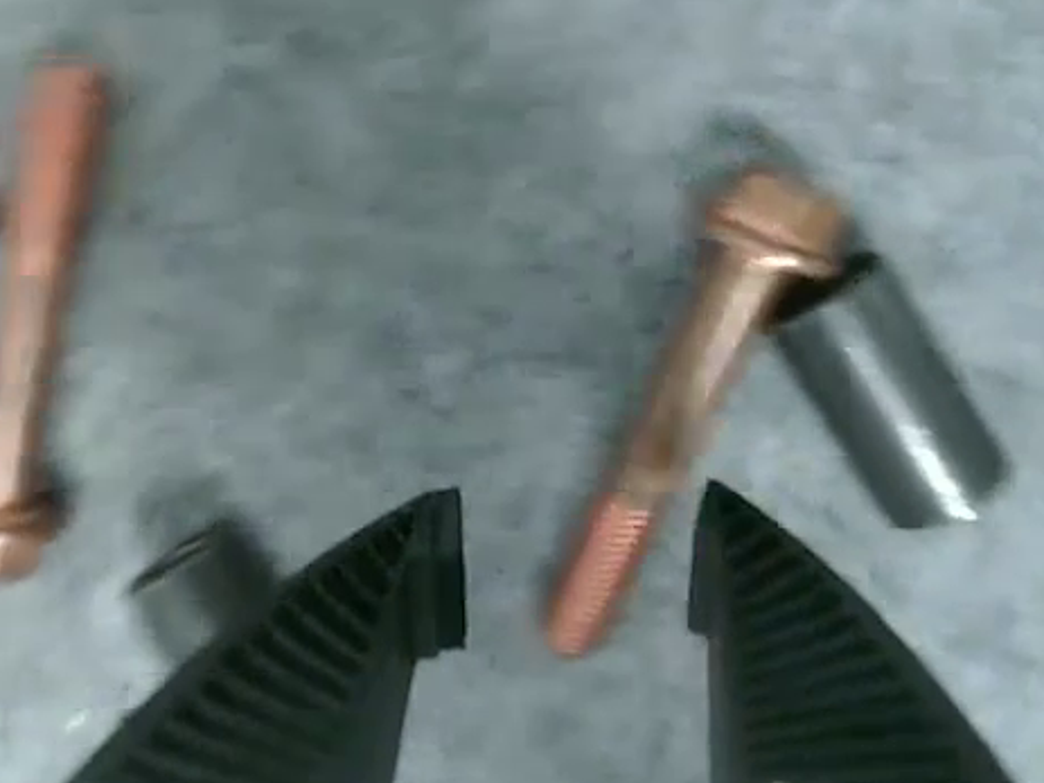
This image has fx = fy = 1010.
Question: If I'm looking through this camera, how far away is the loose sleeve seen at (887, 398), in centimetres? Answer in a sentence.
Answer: The distance between the lens and the loose sleeve seen at (887, 398) is 12.9 centimetres.

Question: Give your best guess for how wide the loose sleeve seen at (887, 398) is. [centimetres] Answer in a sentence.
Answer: The physical width of the loose sleeve seen at (887, 398) comes out to 1.7 centimetres.

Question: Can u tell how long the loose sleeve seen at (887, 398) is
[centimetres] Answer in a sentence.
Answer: The actual length of the loose sleeve seen at (887, 398) is close to 3.5 centimetres.

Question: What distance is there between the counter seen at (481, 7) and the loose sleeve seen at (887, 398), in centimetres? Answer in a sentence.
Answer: The Euclidean distance from the counter seen at (481, 7) to the loose sleeve seen at (887, 398) measures 7.5 centimetres.

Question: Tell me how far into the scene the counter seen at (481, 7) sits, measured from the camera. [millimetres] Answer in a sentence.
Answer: The z-distance from the camera to the counter seen at (481, 7) is 139 millimetres.

